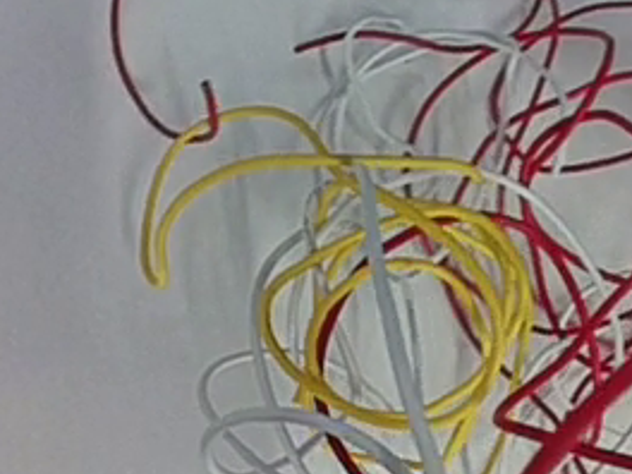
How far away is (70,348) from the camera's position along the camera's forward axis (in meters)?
0.194

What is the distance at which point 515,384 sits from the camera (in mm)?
202

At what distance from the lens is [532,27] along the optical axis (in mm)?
223

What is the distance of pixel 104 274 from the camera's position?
197 mm

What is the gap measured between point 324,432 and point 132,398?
47 millimetres

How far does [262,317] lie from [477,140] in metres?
0.075

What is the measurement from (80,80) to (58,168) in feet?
0.077

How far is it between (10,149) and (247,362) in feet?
0.262

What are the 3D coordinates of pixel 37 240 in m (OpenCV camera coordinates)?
(-0.070, 0.002, 0.196)

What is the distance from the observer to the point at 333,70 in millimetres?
212

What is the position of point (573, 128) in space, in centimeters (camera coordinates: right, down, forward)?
(7.2, -3.0, 21.9)

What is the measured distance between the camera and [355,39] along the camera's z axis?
0.703 ft

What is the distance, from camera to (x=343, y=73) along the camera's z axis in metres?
0.213

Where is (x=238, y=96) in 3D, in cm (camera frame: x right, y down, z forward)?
(-2.0, -3.6, 20.8)

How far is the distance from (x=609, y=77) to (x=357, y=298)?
0.099 metres

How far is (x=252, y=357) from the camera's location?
20.0 centimetres

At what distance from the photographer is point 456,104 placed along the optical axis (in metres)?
0.216

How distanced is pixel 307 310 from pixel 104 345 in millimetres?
51
